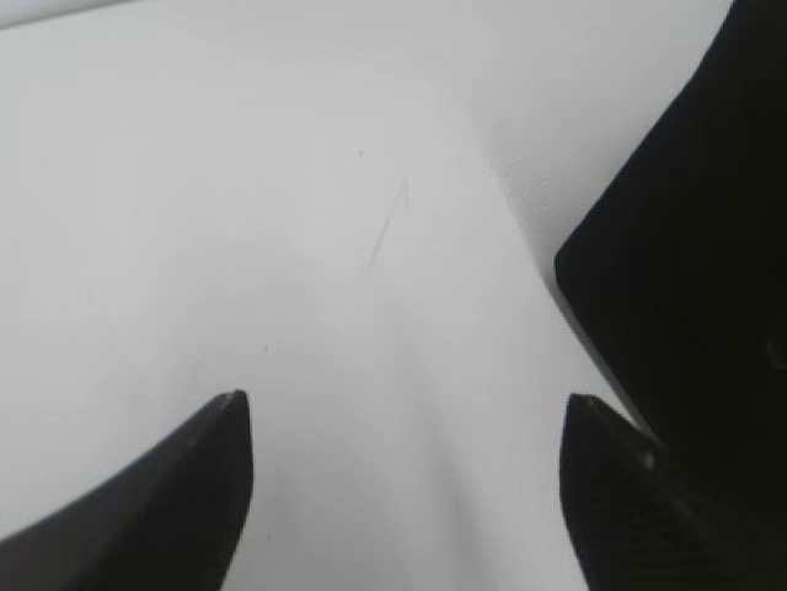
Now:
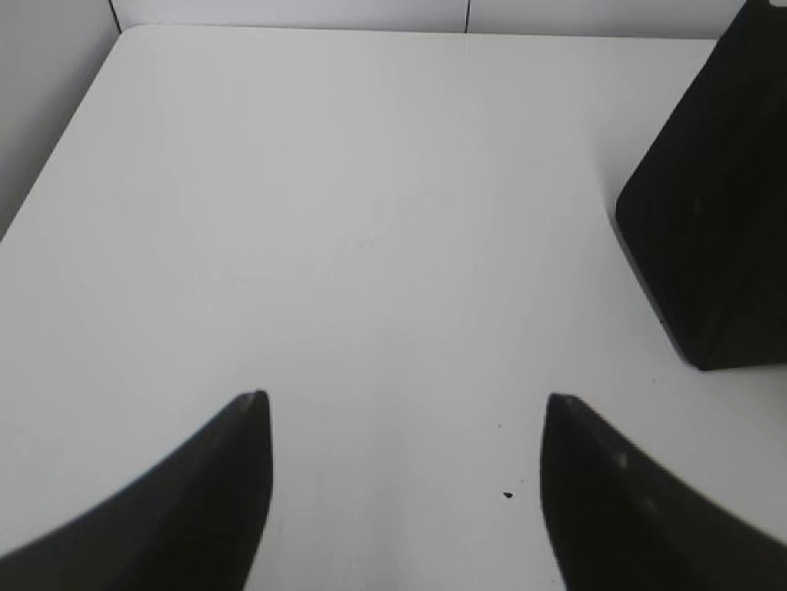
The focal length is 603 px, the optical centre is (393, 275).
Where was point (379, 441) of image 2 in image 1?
out of view
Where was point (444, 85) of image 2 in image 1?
[242, 91]
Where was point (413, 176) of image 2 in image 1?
[221, 309]
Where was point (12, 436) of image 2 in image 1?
out of view
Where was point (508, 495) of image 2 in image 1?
out of view
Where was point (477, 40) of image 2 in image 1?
out of view
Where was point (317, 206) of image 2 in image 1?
[46, 439]
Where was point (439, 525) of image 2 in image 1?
out of view
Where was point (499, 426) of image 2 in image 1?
out of view
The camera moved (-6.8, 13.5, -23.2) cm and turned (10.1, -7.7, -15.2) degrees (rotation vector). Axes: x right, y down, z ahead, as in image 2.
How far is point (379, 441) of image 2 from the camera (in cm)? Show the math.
In image 1: out of view, so can't triangulate
Depth by eye ≈ 36.4 cm
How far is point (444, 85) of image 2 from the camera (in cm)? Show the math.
In image 1: (242, 91)
Lens distortion: small
With the camera's turn undone = (242, 91) rotated by (-10.1, 7.7, 15.2) degrees = (366, 183)
Parallax in y = 183 − 85 = 98 px
Pixels from centre = 183 − 275 = -92 px
Depth = (focal length × move down − pixels from centre × move ahead) ÷ parallax = (603 × 13.5 − (-92) × (-23.2)) ÷ 98 = (8140.5 − 2134.4) ÷ 98 = 6006.1 ÷ 98 = 61.3 cm
